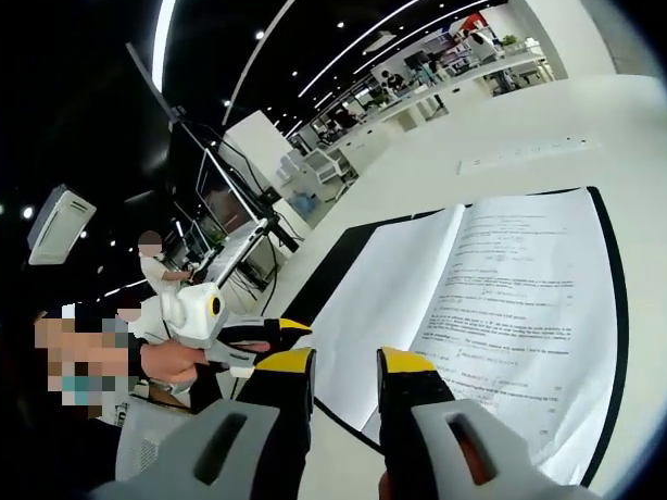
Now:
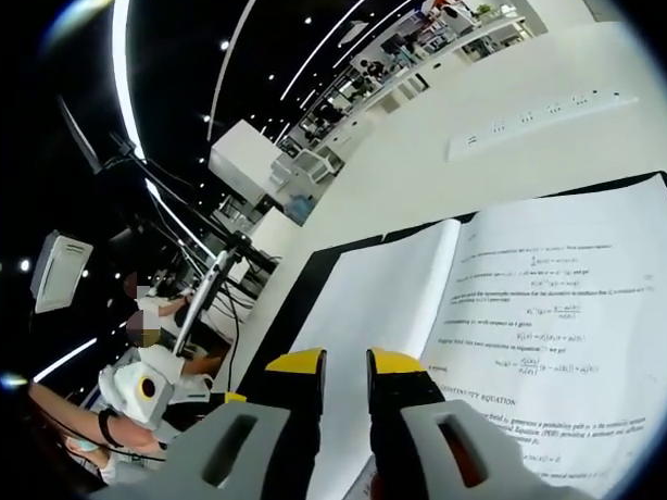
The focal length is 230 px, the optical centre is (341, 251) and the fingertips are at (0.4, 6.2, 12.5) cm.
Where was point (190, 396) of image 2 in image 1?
[243, 321]
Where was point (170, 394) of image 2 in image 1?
[226, 317]
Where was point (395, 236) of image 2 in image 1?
[420, 216]
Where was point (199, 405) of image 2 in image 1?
[252, 329]
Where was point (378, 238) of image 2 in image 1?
[408, 217]
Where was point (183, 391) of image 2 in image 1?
[235, 317]
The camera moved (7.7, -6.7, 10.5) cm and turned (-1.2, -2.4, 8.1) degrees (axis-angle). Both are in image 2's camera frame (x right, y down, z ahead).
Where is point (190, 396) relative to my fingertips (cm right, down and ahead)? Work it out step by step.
In image 1: (243, 321)
Lens distortion: too large to triangulate
Depth ≈ 19.7 cm
Right of the camera ≈ -18.9 cm
Down from the camera ≈ 18.1 cm
From the fingertips = (right, down, depth) - fingertips = (-18.9, 18.1, 19.7) - (0.4, 6.2, 12.5) = (-19.3, 11.9, 7.2) cm
Between the fingers? no
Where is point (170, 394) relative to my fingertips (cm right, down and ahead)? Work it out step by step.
In image 1: (226, 317)
Lens distortion: too large to triangulate
Depth ≈ 18.2 cm
Right of the camera ≈ -21.3 cm
Down from the camera ≈ 17.7 cm
From the fingertips = (right, down, depth) - fingertips = (-21.3, 17.7, 18.2) - (0.4, 6.2, 12.5) = (-21.7, 11.5, 5.7) cm
Between the fingers? no
